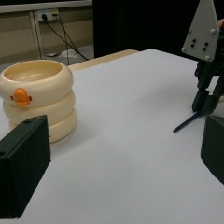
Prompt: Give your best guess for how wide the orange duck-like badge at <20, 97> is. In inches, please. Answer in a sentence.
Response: The real width of the orange duck-like badge at <20, 97> is roughly 0.9 in.

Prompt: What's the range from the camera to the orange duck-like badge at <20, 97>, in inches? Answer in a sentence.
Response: Seen from the camera, the orange duck-like badge at <20, 97> lies at a depth of 9.4 in.

